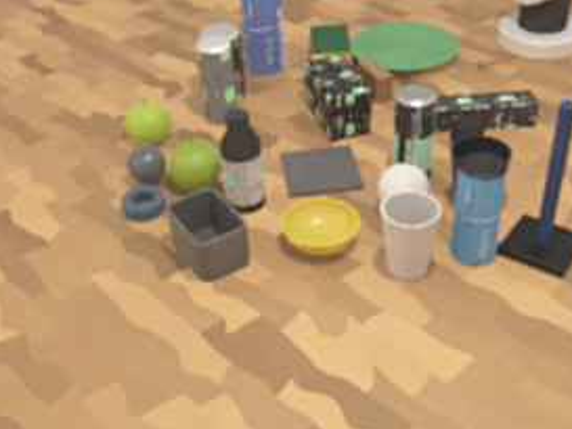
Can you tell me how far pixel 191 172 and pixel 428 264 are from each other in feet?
1.119

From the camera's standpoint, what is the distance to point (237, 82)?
4.055 feet

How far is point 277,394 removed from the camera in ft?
2.585

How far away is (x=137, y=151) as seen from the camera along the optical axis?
3.490ft

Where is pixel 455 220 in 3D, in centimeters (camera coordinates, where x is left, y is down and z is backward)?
(-19.9, 0.7, -90.2)

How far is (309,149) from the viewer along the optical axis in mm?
1130

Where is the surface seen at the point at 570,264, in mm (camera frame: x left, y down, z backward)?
(-336, 59, -910)

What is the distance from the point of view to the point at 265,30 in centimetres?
128.3

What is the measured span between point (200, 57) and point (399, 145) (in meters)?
0.339

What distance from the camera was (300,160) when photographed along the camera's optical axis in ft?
3.640

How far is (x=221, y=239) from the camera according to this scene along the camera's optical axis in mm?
896

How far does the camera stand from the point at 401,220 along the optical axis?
919mm

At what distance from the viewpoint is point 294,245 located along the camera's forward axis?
3.075ft

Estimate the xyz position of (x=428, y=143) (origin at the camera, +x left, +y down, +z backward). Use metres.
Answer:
(-0.188, -0.095, -1.014)

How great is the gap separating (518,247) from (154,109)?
1.848 ft
